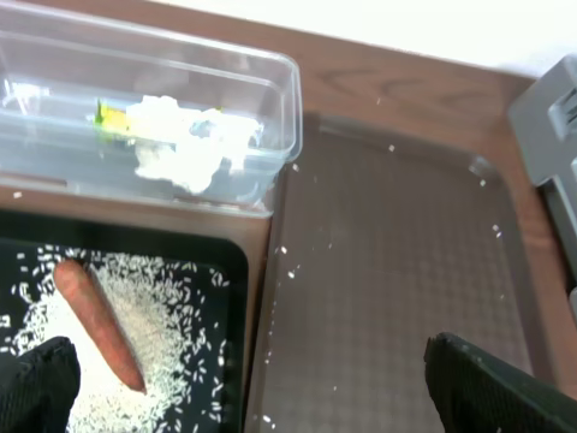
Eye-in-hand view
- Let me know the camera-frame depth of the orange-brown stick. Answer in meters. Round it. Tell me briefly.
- Roughly 0.31 m.
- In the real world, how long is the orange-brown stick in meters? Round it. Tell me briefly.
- Approximately 0.12 m.
